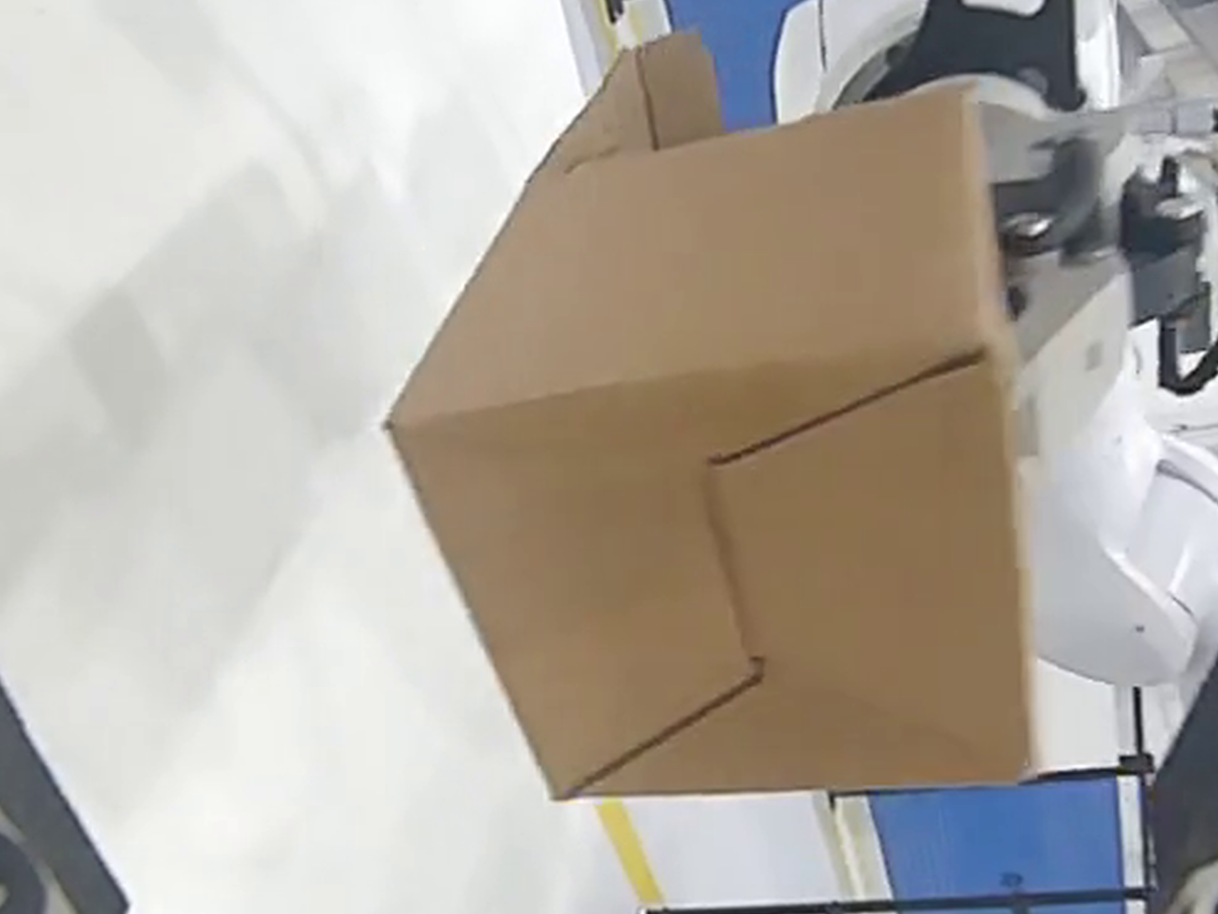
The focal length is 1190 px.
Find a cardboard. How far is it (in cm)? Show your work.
Pixel: (707, 450)
Edges: (391, 432), (1011, 399)
Apparent size = √((1011 − 391)² + (432 − 399)²) = 621 px
Real size ≈ 8.0 cm
Depth = focal length × real size / apparent size = 1190 × 8.0 / 621 = 15.3 cm
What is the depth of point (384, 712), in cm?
37.5
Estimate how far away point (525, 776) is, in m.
0.488
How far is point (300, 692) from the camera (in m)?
0.331
